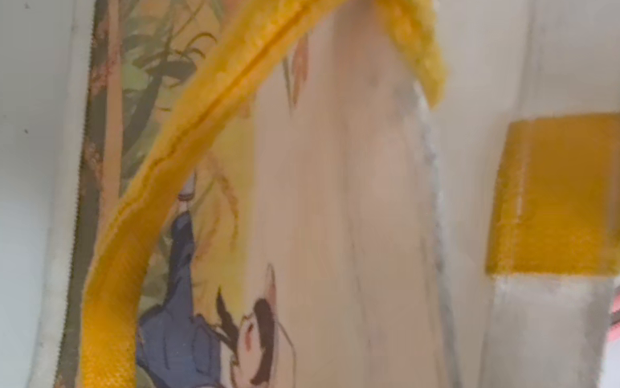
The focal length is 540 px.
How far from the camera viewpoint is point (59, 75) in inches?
11.59

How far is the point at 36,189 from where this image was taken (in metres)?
0.28

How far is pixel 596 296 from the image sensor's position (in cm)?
11.3

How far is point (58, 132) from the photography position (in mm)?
289

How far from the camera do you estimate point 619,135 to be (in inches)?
4.52

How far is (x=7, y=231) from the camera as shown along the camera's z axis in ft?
0.90
